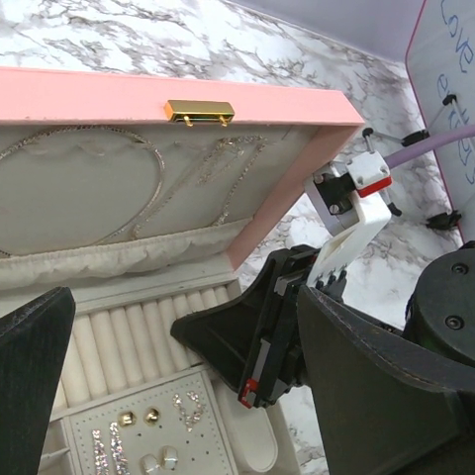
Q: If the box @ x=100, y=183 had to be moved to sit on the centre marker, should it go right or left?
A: right
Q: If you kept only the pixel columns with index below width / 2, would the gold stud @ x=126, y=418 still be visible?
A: yes
